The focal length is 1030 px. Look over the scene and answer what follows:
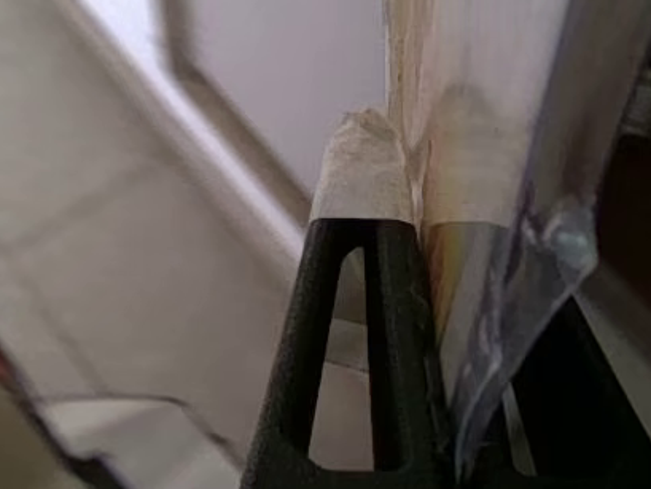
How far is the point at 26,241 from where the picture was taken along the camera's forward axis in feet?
5.009

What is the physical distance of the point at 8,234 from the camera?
1.531 metres

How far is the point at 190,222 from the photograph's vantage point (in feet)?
5.018

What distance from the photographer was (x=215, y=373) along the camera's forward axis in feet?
4.681

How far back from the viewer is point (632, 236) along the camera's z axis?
0.449 meters
